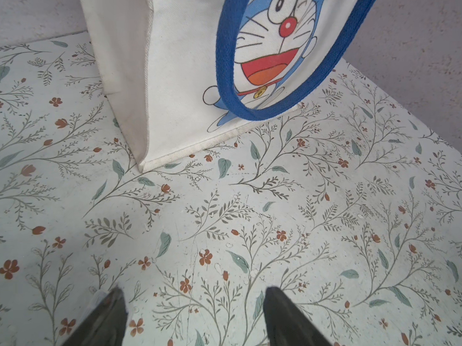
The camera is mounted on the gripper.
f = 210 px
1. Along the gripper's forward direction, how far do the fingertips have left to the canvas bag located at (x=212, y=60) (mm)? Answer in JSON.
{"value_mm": 149}
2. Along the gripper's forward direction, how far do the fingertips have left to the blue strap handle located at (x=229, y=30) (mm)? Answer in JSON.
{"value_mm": 119}
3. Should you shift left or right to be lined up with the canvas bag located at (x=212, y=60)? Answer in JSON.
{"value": "right"}
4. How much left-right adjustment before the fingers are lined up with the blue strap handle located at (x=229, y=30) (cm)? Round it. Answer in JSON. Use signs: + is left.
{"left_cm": -2}
